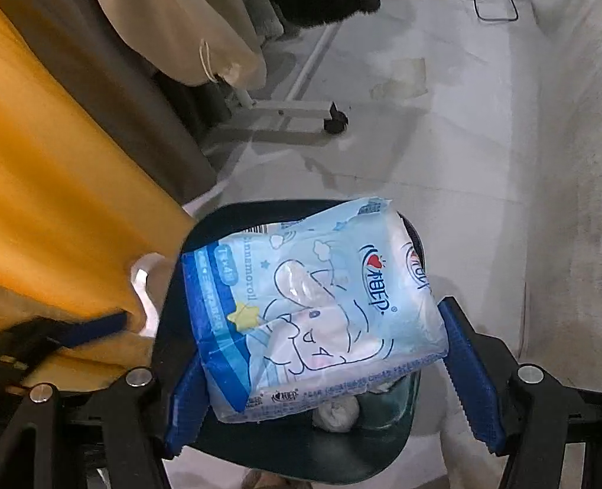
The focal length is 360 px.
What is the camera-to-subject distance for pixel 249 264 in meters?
0.101

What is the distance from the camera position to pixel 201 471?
0.520 metres

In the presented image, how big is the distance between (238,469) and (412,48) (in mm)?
958

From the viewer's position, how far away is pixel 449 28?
757mm

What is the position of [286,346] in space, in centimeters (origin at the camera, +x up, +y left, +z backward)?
(-2.7, 0.4, -9.3)

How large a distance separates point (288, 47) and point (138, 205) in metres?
0.618

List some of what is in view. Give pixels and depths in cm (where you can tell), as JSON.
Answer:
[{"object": "dark bin", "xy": [287, 450]}, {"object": "tissue pack", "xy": [316, 312], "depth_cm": 9.7}]

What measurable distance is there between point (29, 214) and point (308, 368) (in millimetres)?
562

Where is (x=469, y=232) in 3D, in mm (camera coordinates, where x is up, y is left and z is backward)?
(15, -268, -535)

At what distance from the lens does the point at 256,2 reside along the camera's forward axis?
1.709 feet

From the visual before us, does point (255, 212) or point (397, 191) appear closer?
point (255, 212)

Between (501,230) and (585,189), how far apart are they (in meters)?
0.334

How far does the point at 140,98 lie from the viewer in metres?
0.506

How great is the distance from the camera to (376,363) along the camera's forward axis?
94 mm

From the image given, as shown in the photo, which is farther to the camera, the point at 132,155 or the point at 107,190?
the point at 132,155

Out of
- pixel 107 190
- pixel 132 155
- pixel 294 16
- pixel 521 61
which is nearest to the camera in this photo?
pixel 294 16

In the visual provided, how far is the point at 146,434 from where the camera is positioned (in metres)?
0.063

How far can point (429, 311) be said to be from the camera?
100mm
